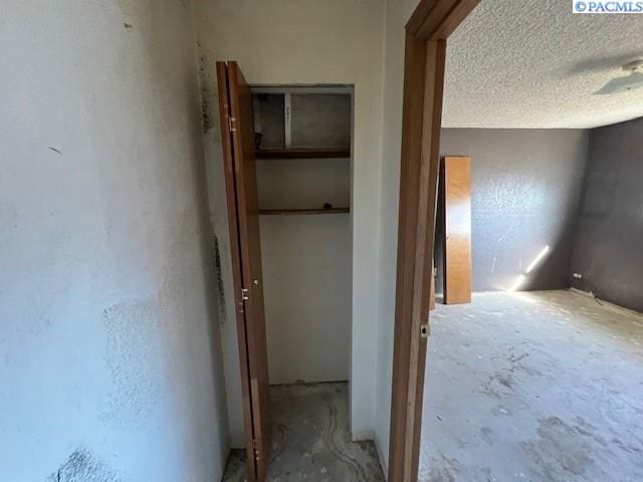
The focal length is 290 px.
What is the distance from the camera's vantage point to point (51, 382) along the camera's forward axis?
1.86ft

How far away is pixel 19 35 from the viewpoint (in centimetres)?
53

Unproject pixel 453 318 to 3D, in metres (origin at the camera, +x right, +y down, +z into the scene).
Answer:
(1.65, 0.97, 3.66)

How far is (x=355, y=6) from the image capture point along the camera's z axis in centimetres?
145

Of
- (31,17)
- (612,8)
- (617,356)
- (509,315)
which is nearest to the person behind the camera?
(31,17)

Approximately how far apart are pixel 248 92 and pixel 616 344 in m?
4.17

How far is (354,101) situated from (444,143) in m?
3.08

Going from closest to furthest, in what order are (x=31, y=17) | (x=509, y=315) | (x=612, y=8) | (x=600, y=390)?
(x=31, y=17), (x=612, y=8), (x=600, y=390), (x=509, y=315)

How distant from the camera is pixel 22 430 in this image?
50 cm

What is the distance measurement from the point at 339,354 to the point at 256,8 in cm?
229

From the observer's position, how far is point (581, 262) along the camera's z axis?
4453 mm

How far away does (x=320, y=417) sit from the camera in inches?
80.5

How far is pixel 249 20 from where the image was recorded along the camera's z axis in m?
1.44

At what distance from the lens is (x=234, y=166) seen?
123 cm

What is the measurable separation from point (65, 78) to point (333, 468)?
2036 millimetres

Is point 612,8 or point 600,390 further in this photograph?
point 600,390

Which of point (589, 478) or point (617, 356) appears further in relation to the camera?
point (617, 356)

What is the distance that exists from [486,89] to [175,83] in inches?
99.9

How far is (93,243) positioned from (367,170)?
1250 millimetres

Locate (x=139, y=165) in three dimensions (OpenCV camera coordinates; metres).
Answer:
(-0.58, -0.24, 0.93)

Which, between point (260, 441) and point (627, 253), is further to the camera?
point (627, 253)

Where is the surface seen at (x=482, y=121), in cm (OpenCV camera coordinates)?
(205, -152, 373)

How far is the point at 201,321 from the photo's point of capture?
143cm
